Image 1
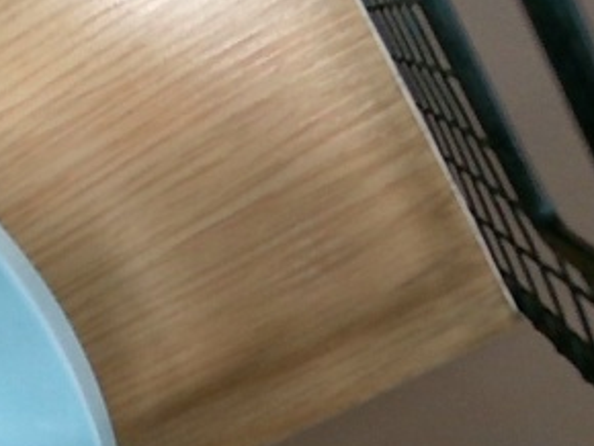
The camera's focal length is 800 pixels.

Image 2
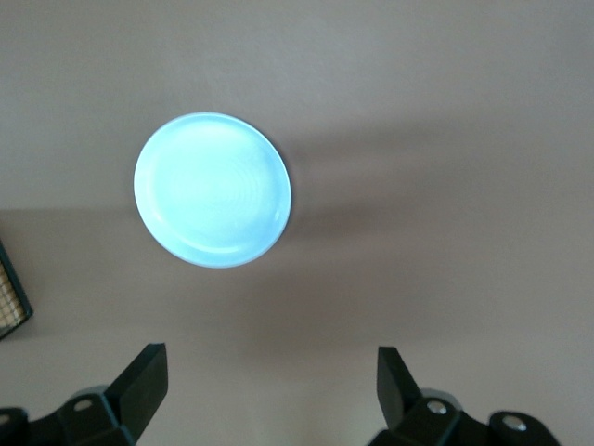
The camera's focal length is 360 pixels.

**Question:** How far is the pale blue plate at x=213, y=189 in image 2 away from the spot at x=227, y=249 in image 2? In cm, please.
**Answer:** 7.8 centimetres

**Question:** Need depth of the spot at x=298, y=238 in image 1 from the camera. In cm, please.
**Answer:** 17.4 centimetres

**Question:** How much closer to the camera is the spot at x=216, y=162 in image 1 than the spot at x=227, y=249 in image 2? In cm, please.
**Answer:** 29.1 centimetres

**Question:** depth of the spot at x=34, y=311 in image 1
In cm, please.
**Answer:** 13.5 centimetres

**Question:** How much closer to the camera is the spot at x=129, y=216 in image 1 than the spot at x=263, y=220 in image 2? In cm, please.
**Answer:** 27.6 centimetres

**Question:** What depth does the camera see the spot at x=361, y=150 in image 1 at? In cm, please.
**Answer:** 17.0 centimetres

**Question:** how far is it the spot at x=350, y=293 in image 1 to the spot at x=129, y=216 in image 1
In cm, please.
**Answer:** 5.1 centimetres

